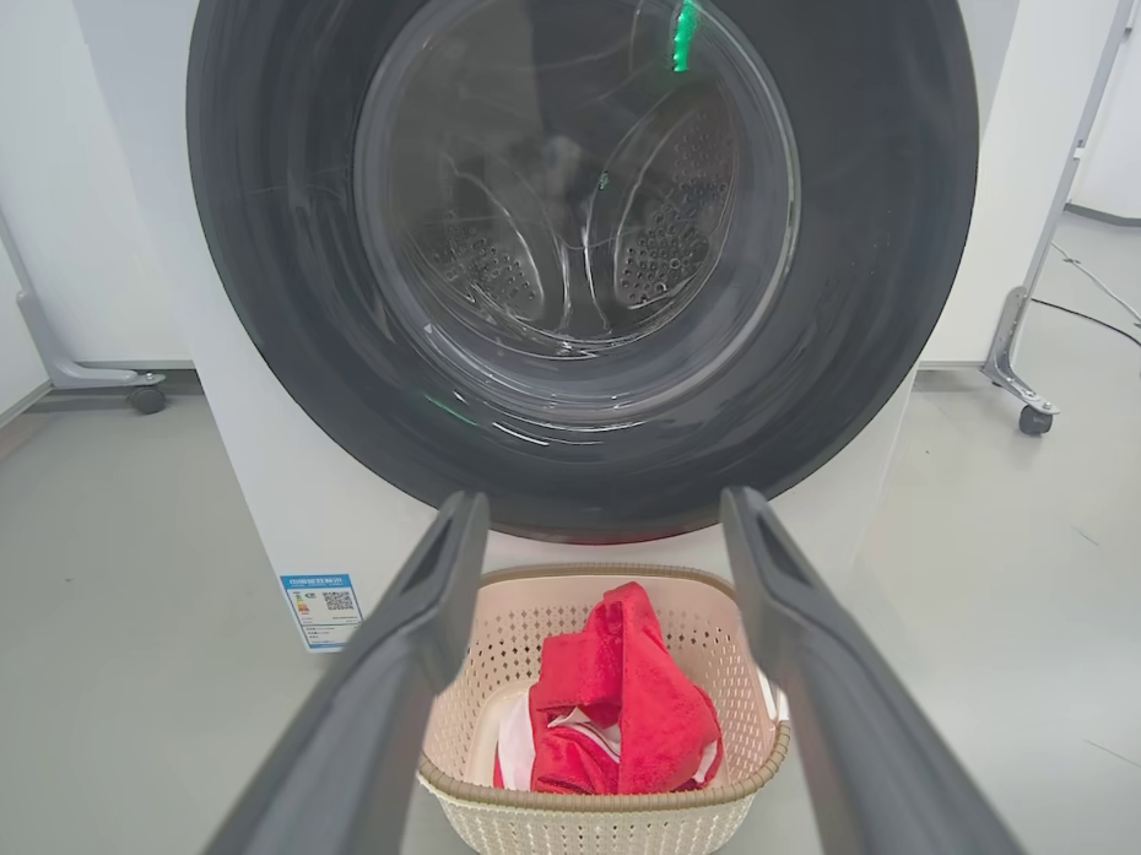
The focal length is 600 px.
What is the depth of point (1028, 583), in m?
0.72
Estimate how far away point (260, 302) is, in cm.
38.3
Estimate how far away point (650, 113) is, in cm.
39.7
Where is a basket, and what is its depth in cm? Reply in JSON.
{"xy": [536, 601], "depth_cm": 54.1}
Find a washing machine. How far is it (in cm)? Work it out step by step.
Pixel: (717, 166)
Endpoints: (178, 310), (940, 310)
Size in the image = 940 - 178 = 762 px
True size ≈ 49.3 cm
Distance from the camera = focal length * true size / size in the image = 600 * 49.3 / 762 = 38.8 cm
